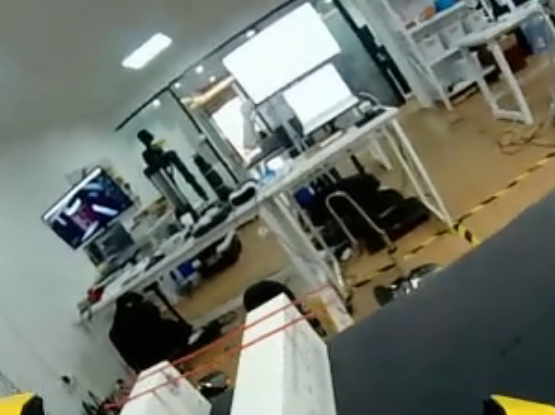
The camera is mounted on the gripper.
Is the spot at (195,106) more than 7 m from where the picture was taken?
nope
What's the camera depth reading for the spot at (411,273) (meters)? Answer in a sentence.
The depth is 1.88 m.
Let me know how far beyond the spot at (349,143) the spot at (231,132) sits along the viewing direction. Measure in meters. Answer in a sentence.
The spot at (231,132) sits 3.70 m further back.
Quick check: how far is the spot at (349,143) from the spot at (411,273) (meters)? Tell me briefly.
~0.72 m
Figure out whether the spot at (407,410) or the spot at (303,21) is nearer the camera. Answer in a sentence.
I'd say the spot at (407,410).
